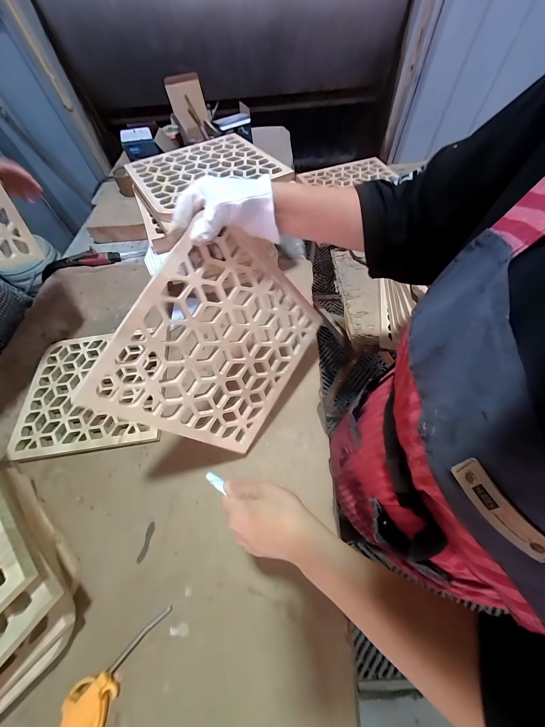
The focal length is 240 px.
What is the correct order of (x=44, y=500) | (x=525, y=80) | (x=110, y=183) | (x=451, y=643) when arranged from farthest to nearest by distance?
(x=525, y=80)
(x=110, y=183)
(x=44, y=500)
(x=451, y=643)

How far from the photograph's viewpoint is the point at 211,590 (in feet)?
1.218

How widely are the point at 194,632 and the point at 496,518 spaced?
1.442ft

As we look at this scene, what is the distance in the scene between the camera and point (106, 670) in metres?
0.331

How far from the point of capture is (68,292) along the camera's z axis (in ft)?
2.329

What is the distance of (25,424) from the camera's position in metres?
0.505

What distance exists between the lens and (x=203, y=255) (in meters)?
0.321

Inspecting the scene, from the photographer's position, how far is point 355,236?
0.338m

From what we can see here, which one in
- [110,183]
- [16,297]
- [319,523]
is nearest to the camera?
[319,523]

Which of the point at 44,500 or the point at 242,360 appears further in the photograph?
the point at 44,500

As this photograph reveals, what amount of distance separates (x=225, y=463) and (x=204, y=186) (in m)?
0.437

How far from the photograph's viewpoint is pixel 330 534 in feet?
0.782

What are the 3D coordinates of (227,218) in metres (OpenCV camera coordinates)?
(-0.054, -0.173, 0.290)

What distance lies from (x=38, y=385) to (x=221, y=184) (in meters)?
0.594

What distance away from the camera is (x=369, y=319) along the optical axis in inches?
24.88

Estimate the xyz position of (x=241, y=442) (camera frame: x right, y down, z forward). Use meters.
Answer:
(-0.056, 0.146, 0.447)

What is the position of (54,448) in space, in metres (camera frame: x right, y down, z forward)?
(-0.428, 0.167, 0.476)

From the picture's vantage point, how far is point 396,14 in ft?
4.636

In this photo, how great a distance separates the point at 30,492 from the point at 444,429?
0.653 metres

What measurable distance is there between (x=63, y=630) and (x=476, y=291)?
61.9 centimetres

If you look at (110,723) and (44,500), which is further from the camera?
(44,500)

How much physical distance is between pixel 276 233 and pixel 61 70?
80.79 inches

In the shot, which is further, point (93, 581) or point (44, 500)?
point (44, 500)
